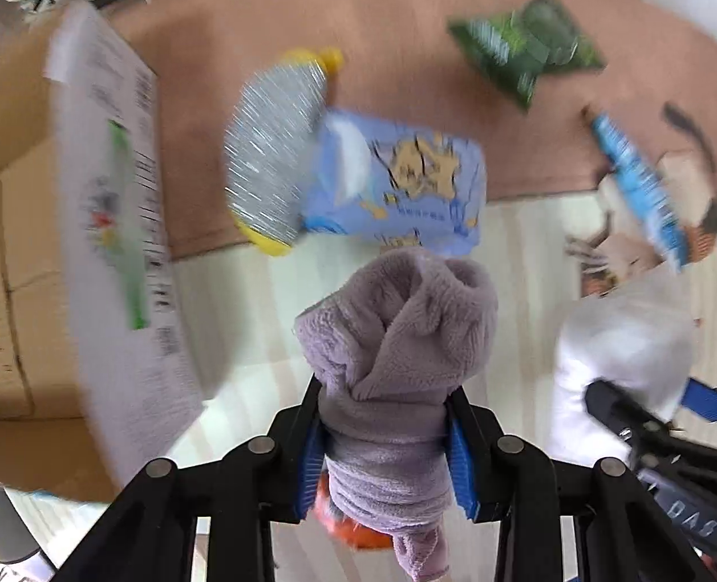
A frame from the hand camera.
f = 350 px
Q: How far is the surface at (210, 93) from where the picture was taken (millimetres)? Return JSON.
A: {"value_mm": 228}
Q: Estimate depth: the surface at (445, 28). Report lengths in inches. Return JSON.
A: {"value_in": 9.1}
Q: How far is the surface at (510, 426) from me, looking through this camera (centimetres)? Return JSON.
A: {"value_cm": 27.1}
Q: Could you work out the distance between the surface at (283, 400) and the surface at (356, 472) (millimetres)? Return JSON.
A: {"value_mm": 173}
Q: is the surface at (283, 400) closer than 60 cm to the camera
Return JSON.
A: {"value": true}
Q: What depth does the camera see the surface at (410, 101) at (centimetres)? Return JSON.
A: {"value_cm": 23.8}
